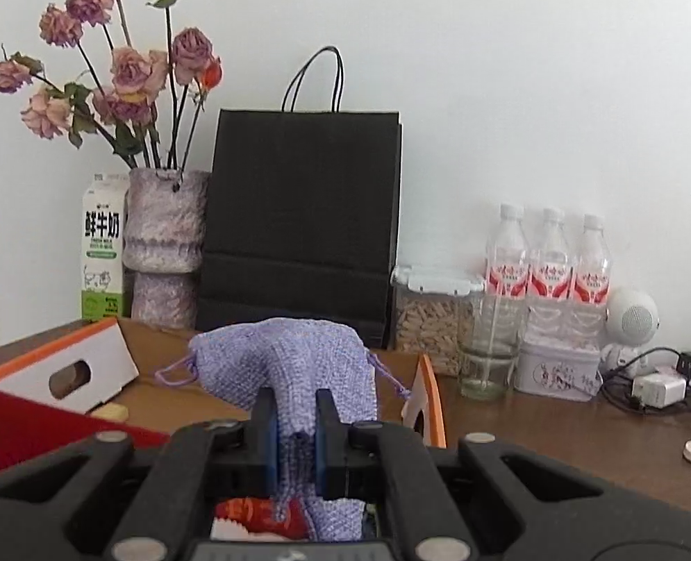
Who is nearer to the camera, the lilac knitted pouch located at (x=292, y=367) or the black paper bag located at (x=303, y=221)? Reply in plain English.
The lilac knitted pouch sits closer.
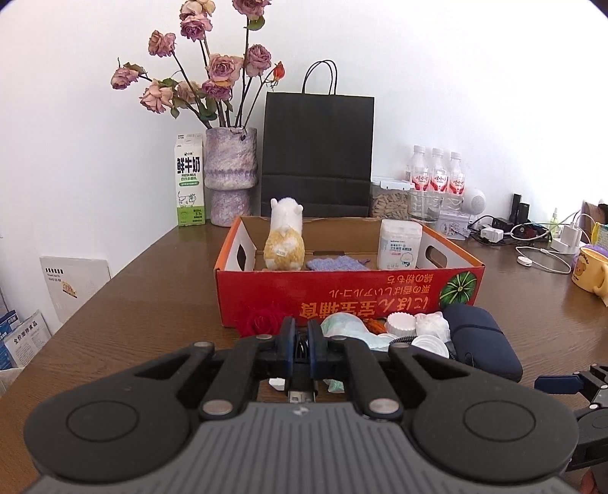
Who is nearer to the camera, the vase located at (x=230, y=178) or the red rose located at (x=262, y=322)? Reply in plain English.
The red rose sits closer.
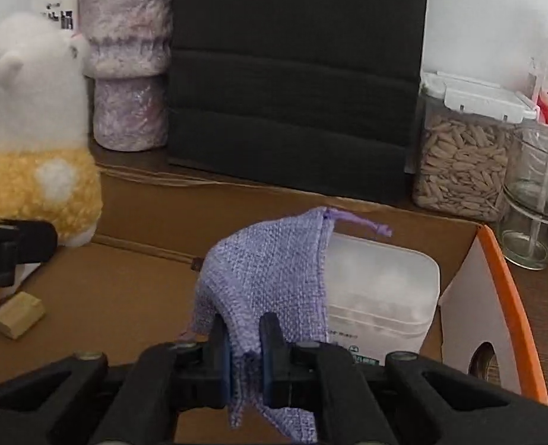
Who is nearer to the camera, the small wooden block located at (x=18, y=314) or the white plastic container located at (x=380, y=284)? Reply in plain English.
The white plastic container sits closer.
